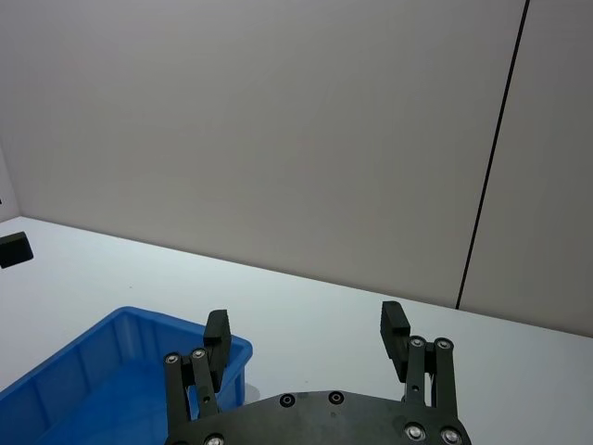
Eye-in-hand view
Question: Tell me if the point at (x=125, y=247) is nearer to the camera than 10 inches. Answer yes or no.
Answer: no

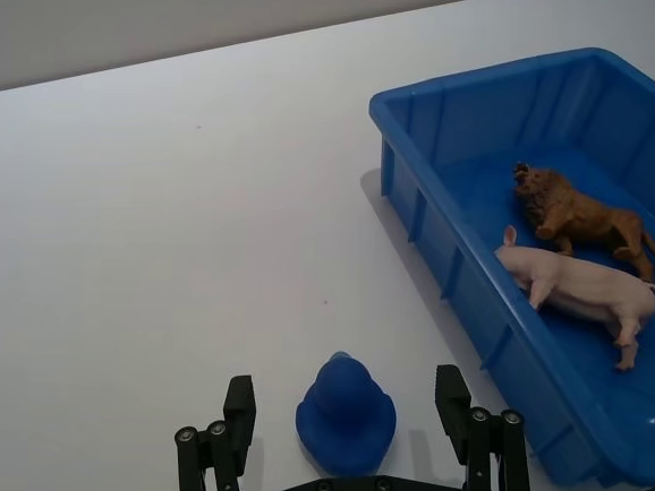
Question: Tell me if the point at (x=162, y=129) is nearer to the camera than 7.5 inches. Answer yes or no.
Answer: no

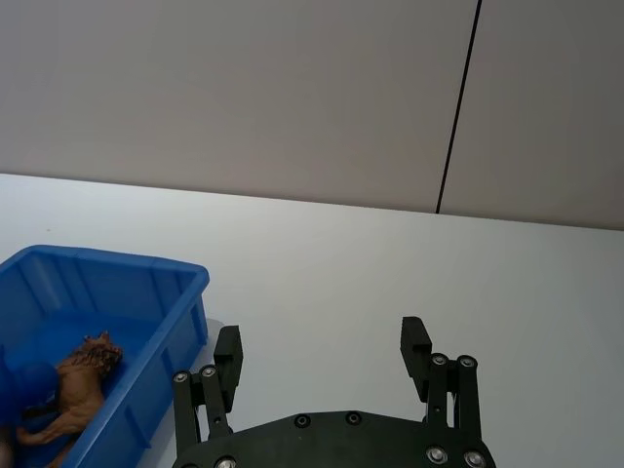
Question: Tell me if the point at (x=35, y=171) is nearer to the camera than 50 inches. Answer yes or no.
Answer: yes

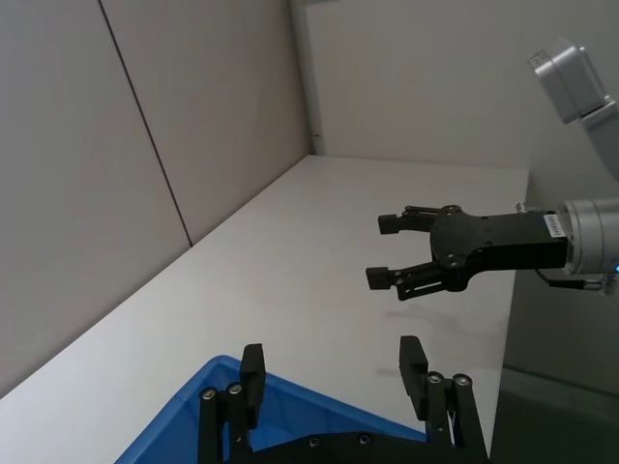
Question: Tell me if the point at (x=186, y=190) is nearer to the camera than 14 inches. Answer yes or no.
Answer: no

